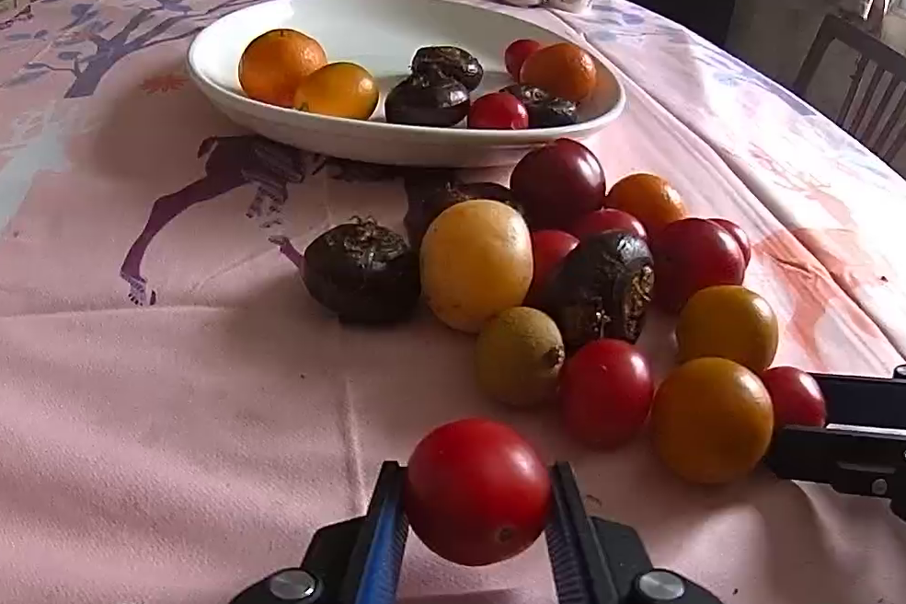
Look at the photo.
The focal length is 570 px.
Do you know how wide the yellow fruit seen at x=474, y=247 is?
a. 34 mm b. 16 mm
a
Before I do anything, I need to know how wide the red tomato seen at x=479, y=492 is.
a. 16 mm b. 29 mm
b
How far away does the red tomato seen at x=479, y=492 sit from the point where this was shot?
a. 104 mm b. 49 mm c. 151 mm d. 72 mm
a
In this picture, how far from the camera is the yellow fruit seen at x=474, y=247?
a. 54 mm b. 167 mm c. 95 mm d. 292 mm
b
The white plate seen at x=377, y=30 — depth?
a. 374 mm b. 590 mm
a
